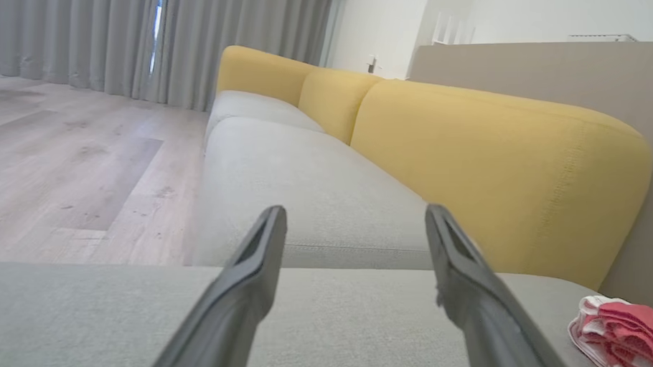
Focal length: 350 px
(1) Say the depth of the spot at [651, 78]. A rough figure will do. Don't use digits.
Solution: seven hundred seventy-seven millimetres
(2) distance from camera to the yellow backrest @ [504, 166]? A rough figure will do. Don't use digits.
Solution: seven hundred eighty-three millimetres
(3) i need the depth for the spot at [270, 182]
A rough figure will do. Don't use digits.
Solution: seven hundred fifty-four millimetres
